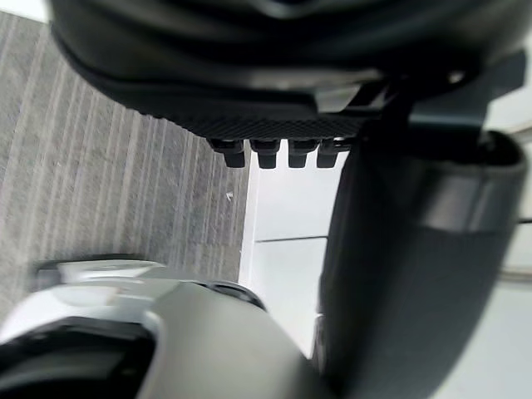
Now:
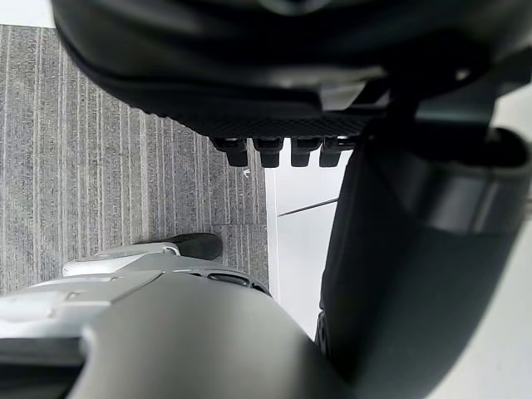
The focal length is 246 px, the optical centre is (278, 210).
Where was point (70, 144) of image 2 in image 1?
[54, 140]
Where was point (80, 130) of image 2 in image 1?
[67, 128]
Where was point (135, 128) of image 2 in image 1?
[126, 136]
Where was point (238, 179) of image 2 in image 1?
[221, 200]
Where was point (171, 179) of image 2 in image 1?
[154, 192]
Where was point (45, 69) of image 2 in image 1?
[43, 64]
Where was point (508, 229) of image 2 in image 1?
on the gripper
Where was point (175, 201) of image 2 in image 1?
[154, 213]
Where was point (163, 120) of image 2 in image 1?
[155, 133]
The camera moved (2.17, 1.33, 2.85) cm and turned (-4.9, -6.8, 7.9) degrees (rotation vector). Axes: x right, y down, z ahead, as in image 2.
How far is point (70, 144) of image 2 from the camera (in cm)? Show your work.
Same point in image 1: (54, 140)
Lens distortion: small
Without the rotation = (54, 140) rotated by (4.9, 6.8, -7.9) degrees = (90, 152)
Shift in x = 90 - 70 = 20 px
Pixels from centre = 90 - 278 = -188 px
Depth = (focal length × move right - pixels from centre × move ahead) / shift = (246 × 2.17 - (-188) × 2.85) / 20 = (533.82 - (-535.8)) / 20 = 1069.62 / 20 = 53.5 cm
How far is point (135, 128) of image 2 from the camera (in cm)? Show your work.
Same point in image 1: (126, 136)
Lens distortion: small
Without the rotation = (126, 136) rotated by (4.9, 6.8, -7.9) degrees = (151, 137)
Shift in x = 151 - 135 = 16 px
Pixels from centre = 151 - 278 = -127 px
Depth = (focal length × move right - pixels from centre × move ahead) / shift = (246 × 2.17 - (-127) × 2.85) / 16 = (533.82 - (-361.95)) / 16 = 895.77 / 16 = 56.0 cm
